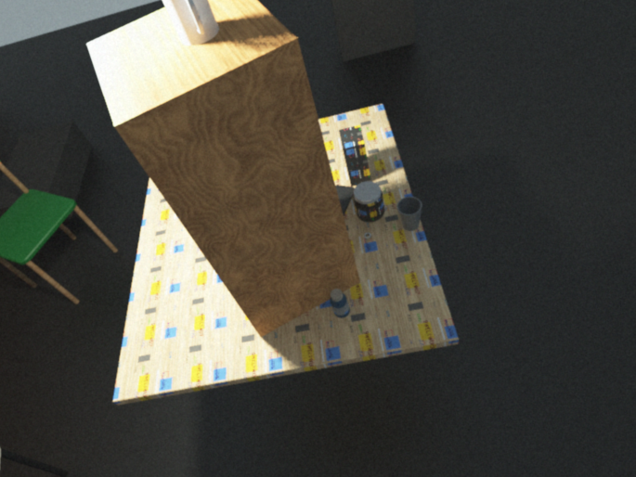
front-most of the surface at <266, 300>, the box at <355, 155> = the surface at <266, 300>
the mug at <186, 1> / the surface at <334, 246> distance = 62.6 centimeters
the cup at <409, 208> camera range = 137.7 centimeters
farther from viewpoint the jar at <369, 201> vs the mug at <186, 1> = the jar
